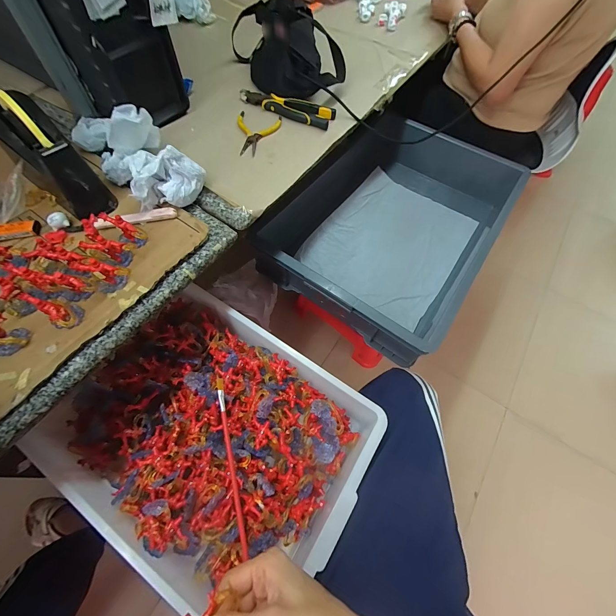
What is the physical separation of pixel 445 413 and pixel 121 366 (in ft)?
3.193

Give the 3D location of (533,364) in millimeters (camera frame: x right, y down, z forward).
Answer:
(875, 216, 1217)

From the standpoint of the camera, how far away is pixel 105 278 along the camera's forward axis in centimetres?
38.3

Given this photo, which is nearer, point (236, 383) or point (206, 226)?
point (206, 226)

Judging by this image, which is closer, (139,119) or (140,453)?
(139,119)

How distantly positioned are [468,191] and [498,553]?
3.491ft

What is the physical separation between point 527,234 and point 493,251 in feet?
0.880

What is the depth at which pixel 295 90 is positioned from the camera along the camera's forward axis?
0.611 meters

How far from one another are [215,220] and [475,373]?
42.22 inches

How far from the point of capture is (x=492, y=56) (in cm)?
73.6

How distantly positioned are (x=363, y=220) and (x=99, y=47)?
0.608 metres

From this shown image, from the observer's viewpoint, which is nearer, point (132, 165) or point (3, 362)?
point (3, 362)

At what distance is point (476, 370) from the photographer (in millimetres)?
1145

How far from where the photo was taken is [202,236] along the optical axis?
1.453 ft

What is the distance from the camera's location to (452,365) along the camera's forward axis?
1.135 meters

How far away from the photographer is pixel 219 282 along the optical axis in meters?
1.329

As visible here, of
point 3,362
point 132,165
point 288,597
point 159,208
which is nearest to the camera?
point 288,597

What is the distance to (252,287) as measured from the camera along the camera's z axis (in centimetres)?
128.6

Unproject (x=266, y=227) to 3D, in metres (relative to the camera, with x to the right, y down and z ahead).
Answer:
(-0.087, -0.169, 0.632)

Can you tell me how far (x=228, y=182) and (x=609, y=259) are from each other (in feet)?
6.292

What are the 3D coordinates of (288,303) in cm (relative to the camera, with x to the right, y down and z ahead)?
(-7.8, -2.0, 121.9)

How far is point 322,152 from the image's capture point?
1.848 feet

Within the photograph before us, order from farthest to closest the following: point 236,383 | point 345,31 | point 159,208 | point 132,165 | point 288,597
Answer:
point 345,31
point 236,383
point 159,208
point 132,165
point 288,597
